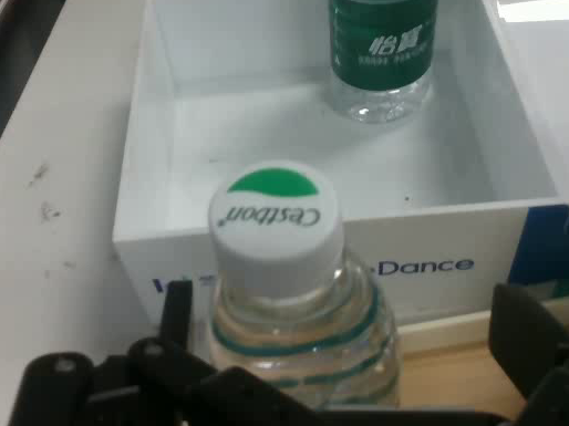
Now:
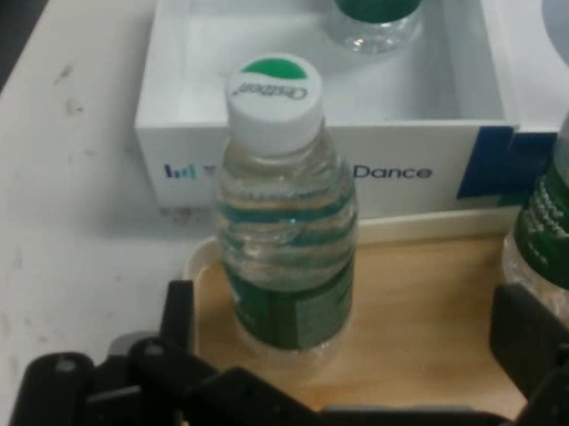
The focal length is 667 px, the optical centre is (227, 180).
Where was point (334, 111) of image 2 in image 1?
[346, 197]
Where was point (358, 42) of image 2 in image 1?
[362, 112]
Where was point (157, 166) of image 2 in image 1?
[144, 282]
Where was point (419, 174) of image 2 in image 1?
[458, 265]
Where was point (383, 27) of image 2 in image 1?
[391, 94]
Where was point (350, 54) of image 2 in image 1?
[355, 126]
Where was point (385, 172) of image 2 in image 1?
[417, 266]
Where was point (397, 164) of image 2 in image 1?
[432, 257]
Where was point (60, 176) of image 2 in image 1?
[36, 296]
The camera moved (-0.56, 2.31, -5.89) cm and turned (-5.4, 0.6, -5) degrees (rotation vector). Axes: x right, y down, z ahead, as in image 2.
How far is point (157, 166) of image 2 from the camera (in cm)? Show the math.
In image 1: (144, 282)
Lens distortion: small
Corrected for the turn = (144, 282) rotated by (5.4, -0.6, 5) degrees = (132, 211)
Shift in y = 211 − 166 = 45 px
Pixels from centre = 211 − 180 = 31 px
Depth = (focal length × move down − pixels from centre × move ahead) ÷ shift = (667 × 2.31 − 31 × (-5.89)) ÷ 45 = (1540.77 − (-182.59)) ÷ 45 = 1723.36 ÷ 45 = 38.3 cm
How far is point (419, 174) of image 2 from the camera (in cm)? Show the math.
In image 1: (458, 265)
Lens distortion: small
Corrected for the turn = (458, 265) rotated by (5.4, -0.6, 5) degrees = (443, 221)
Shift in y = 221 − 174 = 47 px
Pixels from centre = 221 − 180 = 41 px
Depth = (focal length × move down − pixels from centre × move ahead) ÷ shift = (667 × 2.31 − 41 × (-5.89)) ÷ 47 = (1540.77 − (-241.49)) ÷ 47 = 1782.26 ÷ 47 = 37.9 cm
